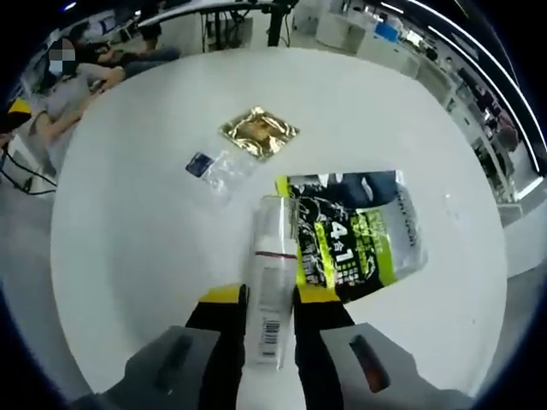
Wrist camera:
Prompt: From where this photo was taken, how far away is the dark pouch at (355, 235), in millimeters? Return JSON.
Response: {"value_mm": 147}

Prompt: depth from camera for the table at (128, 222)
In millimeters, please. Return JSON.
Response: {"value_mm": 131}

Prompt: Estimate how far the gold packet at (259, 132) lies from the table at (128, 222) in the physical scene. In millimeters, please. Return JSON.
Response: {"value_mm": 160}

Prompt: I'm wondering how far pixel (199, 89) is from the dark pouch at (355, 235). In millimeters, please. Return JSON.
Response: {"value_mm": 273}

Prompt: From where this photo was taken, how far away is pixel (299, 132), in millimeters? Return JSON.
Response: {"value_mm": 188}

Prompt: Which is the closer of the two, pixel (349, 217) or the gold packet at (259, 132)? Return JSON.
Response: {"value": "pixel (349, 217)"}

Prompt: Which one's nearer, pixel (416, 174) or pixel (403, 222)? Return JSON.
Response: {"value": "pixel (403, 222)"}

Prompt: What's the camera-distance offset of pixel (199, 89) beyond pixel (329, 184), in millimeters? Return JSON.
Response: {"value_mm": 44}

